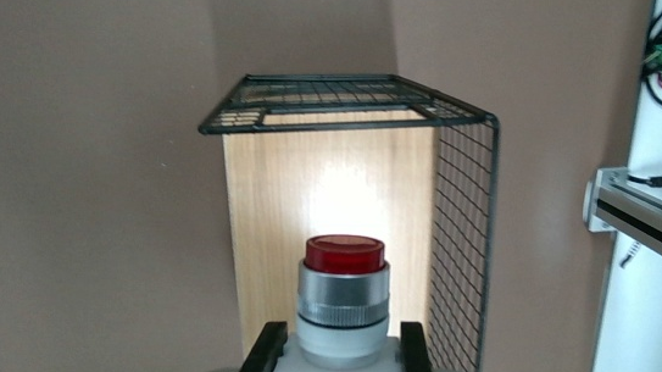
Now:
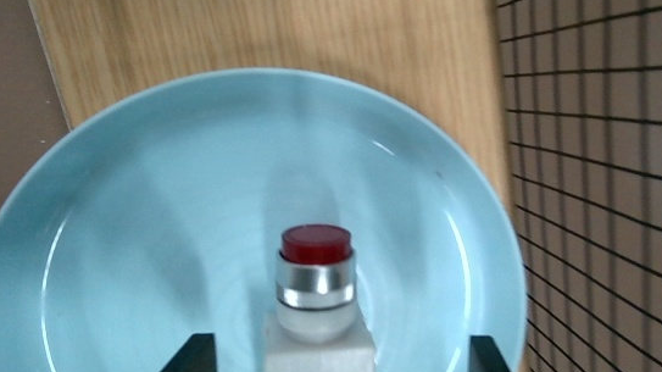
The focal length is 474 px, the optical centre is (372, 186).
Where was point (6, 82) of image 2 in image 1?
[149, 127]
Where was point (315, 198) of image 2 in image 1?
hidden
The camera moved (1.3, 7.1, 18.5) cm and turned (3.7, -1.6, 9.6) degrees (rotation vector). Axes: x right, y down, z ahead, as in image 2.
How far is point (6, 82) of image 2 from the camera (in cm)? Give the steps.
Match in image 1: (149, 127)
Lens distortion: small
Corrected for the turn = (149, 127) rotated by (-3.7, 1.6, -9.6) degrees = (162, 195)
Shift in x = 162 − 6 = 156 px
Pixels from centre = 162 − 372 = -210 px
Depth = (focal length × move right − pixels from centre × move ahead) / shift = (474 × 1.3 − (-210) × 18.5) / 156 = (616.2 − (-3885)) / 156 = 4501.2 / 156 = 28.9 cm
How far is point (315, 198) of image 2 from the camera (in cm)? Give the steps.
Match in image 1: hidden, so can't triangulate
Depth by eye ≈ 17.2 cm
